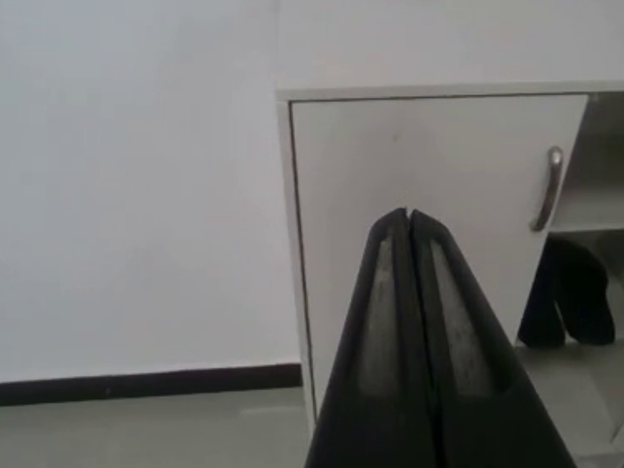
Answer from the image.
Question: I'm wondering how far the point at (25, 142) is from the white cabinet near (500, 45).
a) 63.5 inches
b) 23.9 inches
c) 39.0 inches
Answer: b)

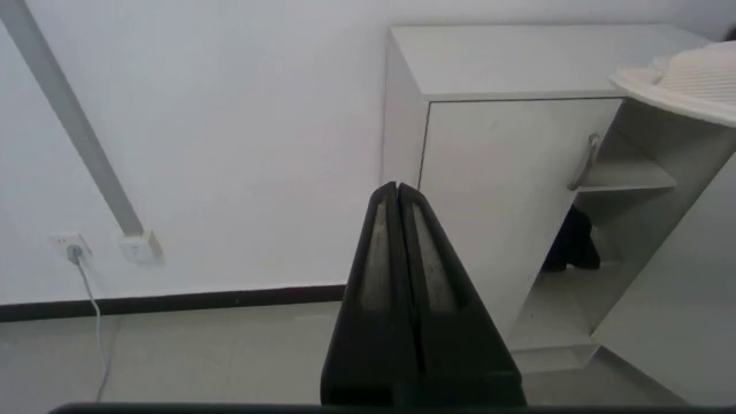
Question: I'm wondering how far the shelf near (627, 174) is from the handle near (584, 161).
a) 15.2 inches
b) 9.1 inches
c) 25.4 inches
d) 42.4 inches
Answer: b)

